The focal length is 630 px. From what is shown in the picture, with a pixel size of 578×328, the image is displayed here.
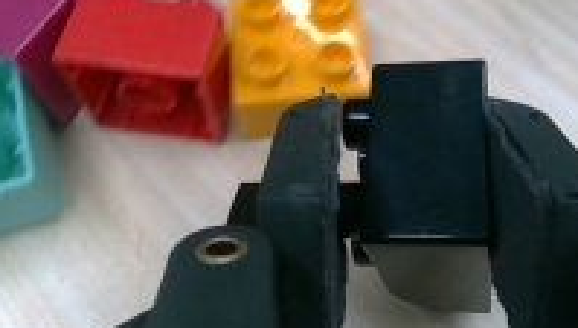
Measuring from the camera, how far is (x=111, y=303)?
0.14m

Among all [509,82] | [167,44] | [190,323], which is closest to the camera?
[190,323]

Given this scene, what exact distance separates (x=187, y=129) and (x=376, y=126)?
2.78 inches

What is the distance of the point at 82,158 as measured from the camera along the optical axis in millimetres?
158

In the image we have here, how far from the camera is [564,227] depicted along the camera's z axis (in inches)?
2.72

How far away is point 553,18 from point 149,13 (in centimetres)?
11.1

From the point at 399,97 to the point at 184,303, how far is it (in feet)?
0.17

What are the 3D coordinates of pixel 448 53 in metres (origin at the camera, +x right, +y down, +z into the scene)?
(0.044, -0.030, 0.168)

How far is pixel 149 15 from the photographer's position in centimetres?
13.7

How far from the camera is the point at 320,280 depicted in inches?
3.02

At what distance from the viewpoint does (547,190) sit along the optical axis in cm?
7.1

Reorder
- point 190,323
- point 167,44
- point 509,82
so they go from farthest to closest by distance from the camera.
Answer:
point 509,82
point 167,44
point 190,323

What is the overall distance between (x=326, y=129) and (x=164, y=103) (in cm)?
6.5

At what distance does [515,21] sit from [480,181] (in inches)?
3.94

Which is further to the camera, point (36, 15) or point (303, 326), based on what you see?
point (36, 15)

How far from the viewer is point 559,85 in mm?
162

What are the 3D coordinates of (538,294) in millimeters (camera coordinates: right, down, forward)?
(29, 15, 73)

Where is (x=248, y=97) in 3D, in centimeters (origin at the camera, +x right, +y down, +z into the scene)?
(-0.9, -1.5, 14.2)

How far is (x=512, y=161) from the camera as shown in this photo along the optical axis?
3.15 inches

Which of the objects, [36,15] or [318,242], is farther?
[36,15]

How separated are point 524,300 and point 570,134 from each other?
9.4cm

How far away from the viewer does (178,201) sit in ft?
0.50

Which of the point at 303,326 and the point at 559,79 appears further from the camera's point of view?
the point at 559,79
